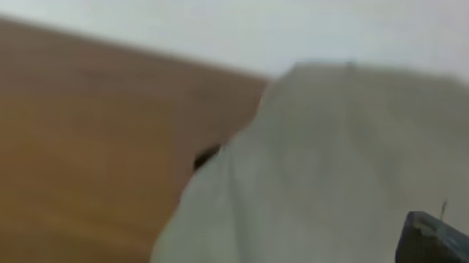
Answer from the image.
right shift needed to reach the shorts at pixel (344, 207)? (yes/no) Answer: yes
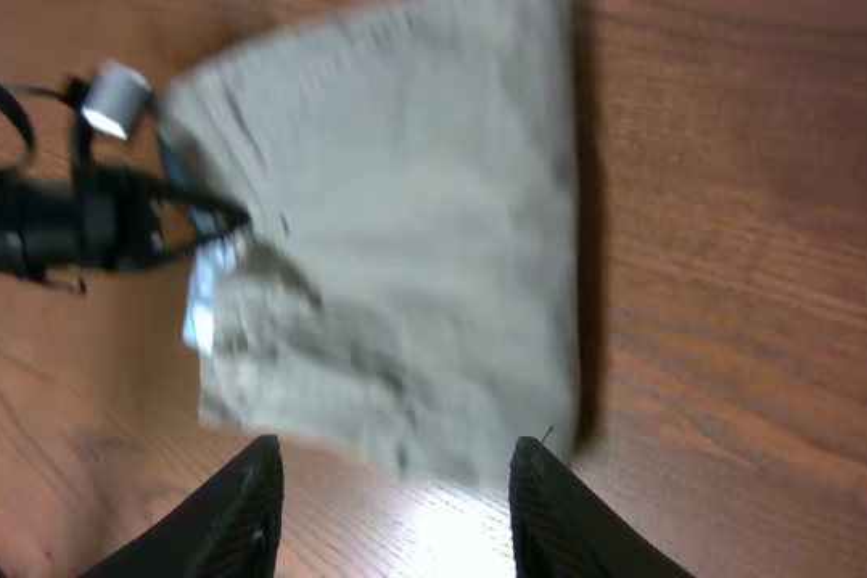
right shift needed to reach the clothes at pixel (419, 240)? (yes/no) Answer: yes
